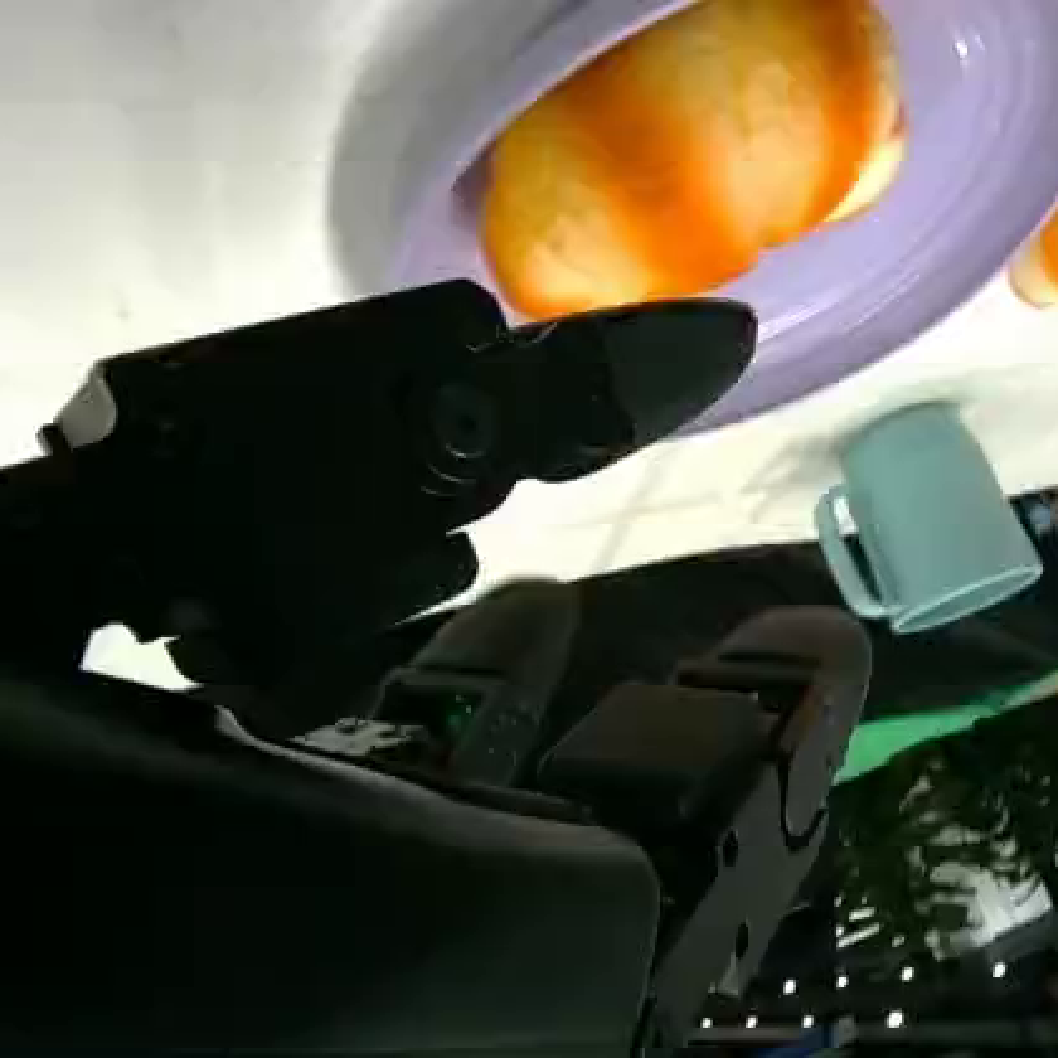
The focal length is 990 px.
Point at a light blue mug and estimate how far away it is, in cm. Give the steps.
Position in the image: (930, 517)
Endpoints: (866, 426), (961, 615)
Apparent size = sqrt((961 - 866)**2 + (615 - 426)**2) = 212 px
True size ~ 10.9 cm
Distance from the camera = focal length * true size / apparent size = 990 * 10.9 / 212 = 50.9 cm
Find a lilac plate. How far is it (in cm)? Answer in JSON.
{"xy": [1006, 152], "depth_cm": 27.8}
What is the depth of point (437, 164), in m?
0.198
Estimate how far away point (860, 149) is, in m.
0.205
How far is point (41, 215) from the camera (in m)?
0.204
